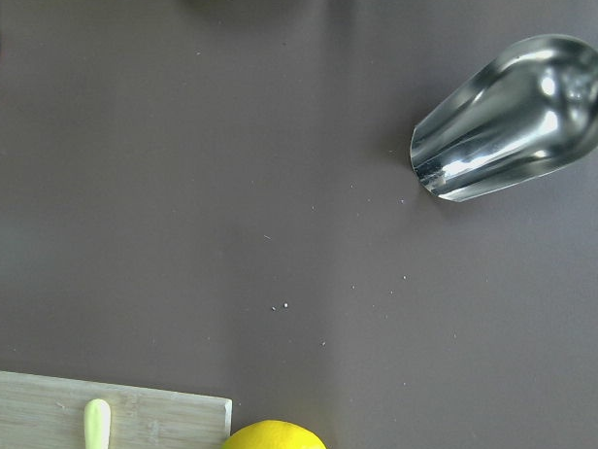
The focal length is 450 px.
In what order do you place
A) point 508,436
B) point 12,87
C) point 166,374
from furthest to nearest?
point 12,87 > point 166,374 > point 508,436

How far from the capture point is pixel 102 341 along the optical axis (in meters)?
0.406

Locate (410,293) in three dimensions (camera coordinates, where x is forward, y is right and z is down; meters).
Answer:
(0.370, 0.092, 0.057)

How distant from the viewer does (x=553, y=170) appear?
334 mm

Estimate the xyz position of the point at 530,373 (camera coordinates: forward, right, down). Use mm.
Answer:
(354, 184, 119)

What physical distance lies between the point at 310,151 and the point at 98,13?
0.238 metres

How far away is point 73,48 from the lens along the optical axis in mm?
420

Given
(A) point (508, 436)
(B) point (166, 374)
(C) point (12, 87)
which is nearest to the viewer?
(A) point (508, 436)

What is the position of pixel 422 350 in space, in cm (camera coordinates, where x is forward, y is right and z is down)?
(36.7, 10.1, 10.3)

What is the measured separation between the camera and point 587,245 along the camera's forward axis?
0.352 m

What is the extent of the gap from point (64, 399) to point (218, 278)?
177 mm

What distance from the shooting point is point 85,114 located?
41.6 centimetres

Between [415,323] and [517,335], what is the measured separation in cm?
8.0

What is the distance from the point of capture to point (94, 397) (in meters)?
0.395

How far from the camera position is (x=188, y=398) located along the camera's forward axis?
0.387m

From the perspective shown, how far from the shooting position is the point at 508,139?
33.6cm

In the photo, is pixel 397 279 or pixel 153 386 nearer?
pixel 397 279

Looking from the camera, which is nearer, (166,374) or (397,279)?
(397,279)

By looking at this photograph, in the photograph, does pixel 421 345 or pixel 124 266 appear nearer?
pixel 421 345

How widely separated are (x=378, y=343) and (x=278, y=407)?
10.2 cm

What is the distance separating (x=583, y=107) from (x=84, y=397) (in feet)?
1.540

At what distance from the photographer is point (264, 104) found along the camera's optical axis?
39.2 centimetres

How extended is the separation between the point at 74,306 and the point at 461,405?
13.68 inches
